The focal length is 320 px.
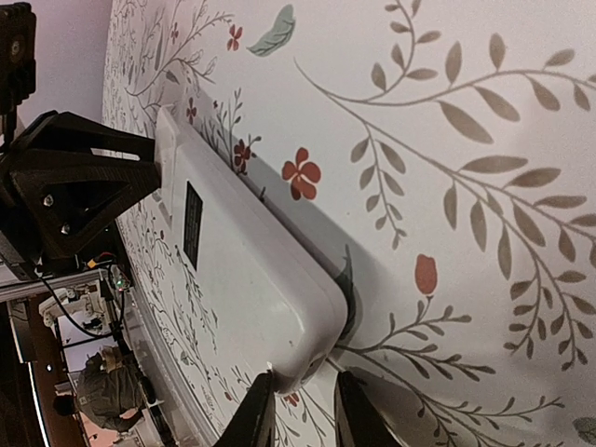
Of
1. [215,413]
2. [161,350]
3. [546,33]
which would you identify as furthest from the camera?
[161,350]

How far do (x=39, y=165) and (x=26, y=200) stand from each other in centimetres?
2.0

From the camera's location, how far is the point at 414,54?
60mm

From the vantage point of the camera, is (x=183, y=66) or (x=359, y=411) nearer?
(x=359, y=411)

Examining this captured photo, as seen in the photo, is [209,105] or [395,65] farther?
[209,105]

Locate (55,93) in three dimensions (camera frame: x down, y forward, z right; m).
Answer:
(-0.245, 0.448, -0.466)

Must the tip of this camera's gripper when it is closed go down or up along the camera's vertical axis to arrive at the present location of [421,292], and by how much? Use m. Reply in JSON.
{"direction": "up", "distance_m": 0.036}

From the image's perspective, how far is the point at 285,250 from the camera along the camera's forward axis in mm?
90

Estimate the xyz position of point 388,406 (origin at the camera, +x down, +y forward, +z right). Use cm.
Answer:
(5.7, 8.4, 2.7)

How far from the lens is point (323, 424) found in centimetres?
11.2

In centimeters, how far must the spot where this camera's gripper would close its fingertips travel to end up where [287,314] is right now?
3.2

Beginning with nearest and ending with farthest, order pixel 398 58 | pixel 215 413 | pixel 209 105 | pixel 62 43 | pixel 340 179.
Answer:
pixel 398 58 < pixel 340 179 < pixel 209 105 < pixel 215 413 < pixel 62 43

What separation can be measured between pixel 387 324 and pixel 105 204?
0.15 metres

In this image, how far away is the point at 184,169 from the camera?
12.4cm

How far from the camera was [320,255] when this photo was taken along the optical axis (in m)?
0.10

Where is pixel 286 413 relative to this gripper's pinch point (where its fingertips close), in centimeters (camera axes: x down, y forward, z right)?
(4.0, 4.2, -0.8)

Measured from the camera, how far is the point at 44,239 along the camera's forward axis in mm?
139

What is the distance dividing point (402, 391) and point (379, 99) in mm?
79

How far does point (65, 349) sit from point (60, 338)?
195 millimetres

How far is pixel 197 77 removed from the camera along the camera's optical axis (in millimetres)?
144

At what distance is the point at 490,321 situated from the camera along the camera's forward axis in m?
0.06

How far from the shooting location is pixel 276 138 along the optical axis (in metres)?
0.10

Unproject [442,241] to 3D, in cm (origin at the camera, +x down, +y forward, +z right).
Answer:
(0.4, 6.5, 3.1)

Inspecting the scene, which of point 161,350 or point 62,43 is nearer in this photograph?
point 161,350

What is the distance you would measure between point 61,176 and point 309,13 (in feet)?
0.44

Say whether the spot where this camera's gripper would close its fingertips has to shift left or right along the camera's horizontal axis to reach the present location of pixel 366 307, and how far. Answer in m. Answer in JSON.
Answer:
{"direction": "right", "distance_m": 0.017}

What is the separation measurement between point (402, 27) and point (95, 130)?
0.17 meters
